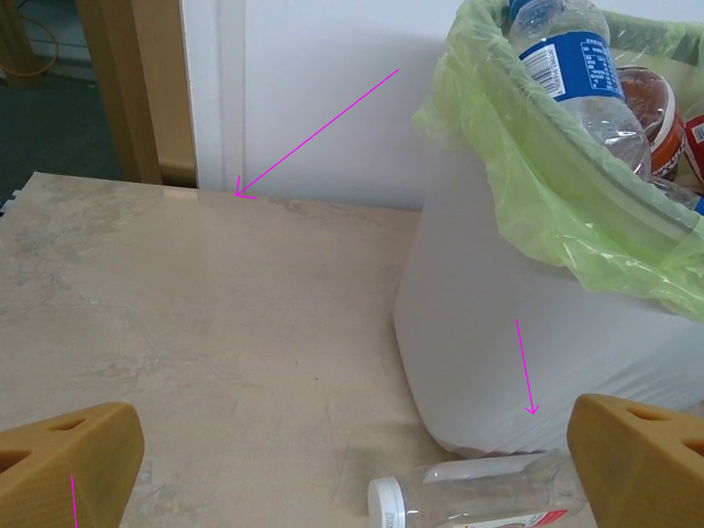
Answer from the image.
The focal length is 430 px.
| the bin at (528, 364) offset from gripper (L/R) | 10.1 centimeters right |
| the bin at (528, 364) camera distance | 24.3 centimeters |
